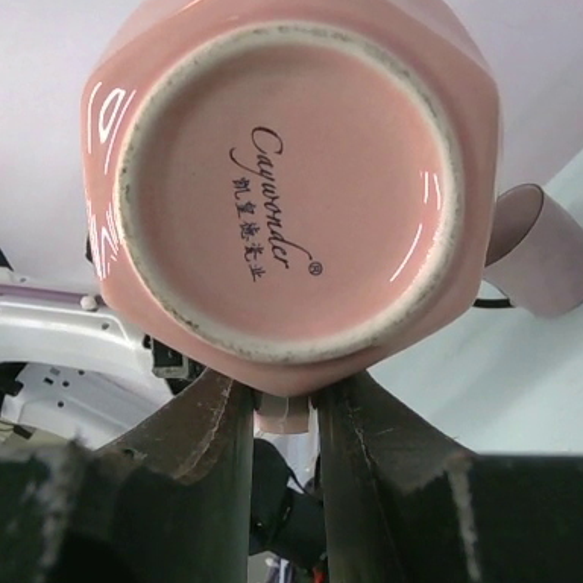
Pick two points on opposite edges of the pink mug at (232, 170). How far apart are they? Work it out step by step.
Physical size ≈ 6.2 cm
Edge pixels: (85, 170), (495, 170)
Apparent size = 495 − 85 = 410 px
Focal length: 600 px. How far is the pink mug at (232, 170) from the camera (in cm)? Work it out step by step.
Distance = focal length × physical size ÷ apparent size = 600 × 6.2 ÷ 410 = 9.1 cm
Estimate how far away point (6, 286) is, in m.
0.441
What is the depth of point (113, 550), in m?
0.038
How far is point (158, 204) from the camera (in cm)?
9.0
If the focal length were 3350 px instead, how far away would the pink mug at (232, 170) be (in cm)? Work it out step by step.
Distance = focal length × physical size ÷ apparent size = 3350 × 6.2 ÷ 410 = 50.7 cm
